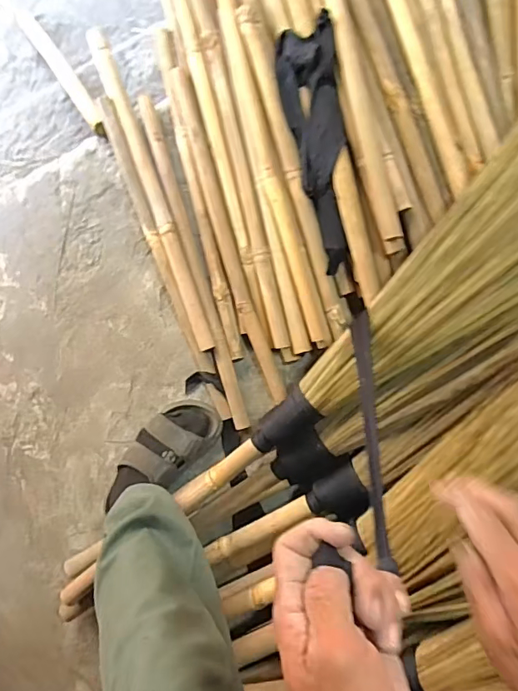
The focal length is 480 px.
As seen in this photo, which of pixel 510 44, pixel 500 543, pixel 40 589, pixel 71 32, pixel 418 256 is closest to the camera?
pixel 500 543

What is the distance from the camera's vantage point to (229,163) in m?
0.89

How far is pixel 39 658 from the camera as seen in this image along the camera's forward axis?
41.42 inches

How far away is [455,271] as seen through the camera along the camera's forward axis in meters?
0.66

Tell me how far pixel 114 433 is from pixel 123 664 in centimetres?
47.7

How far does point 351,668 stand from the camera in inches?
9.60

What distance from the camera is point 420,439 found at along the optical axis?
73.0cm

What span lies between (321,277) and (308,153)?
0.21 meters

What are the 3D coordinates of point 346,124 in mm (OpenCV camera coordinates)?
(148, -372, 814)

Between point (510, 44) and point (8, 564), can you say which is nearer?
point (510, 44)

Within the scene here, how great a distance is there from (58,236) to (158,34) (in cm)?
42.9

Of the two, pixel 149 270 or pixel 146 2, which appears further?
pixel 146 2

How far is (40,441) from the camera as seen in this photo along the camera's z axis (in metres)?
0.98

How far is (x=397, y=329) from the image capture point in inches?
27.50

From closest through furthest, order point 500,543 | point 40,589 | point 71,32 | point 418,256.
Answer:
point 500,543 → point 418,256 → point 40,589 → point 71,32

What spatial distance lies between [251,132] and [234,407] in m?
0.51

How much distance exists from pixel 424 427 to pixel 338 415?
131 millimetres

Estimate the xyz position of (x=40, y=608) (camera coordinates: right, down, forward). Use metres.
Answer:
(-0.455, 0.549, 1.007)

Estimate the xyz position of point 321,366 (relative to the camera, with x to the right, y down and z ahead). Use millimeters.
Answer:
(97, 33, 756)

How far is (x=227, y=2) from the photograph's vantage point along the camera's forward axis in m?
0.83

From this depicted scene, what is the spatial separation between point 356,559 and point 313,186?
673 mm

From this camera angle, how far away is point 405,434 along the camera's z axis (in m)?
0.74

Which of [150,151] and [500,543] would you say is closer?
[500,543]
